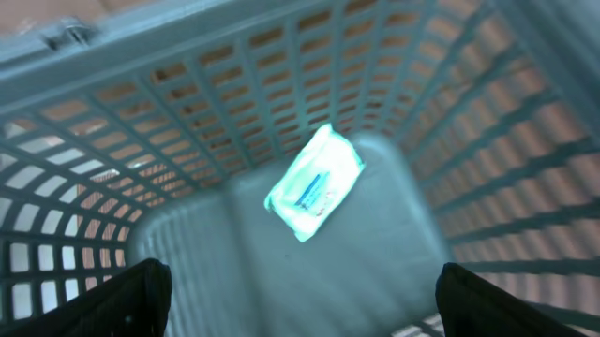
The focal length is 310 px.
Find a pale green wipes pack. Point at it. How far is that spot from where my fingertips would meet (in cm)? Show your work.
Where the fingertips would meet: pixel (298, 277), depth: about 9.5 cm
Pale green wipes pack: pixel (311, 190), depth: about 34.8 cm
Forward = object depth - fingertip depth = 34.8 - 9.5 = 25.3 cm
Right of the fingertips: about 1.3 cm
Down from the fingertips: about -1.0 cm
Total distance = sqrt(forward^2 + right^2 + down^2) = sqrt(25.3^2 + 1.3^2 + (-1.0)^2) = 25.4 cm
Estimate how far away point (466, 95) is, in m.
0.24
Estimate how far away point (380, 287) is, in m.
0.34
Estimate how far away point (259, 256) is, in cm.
36.3
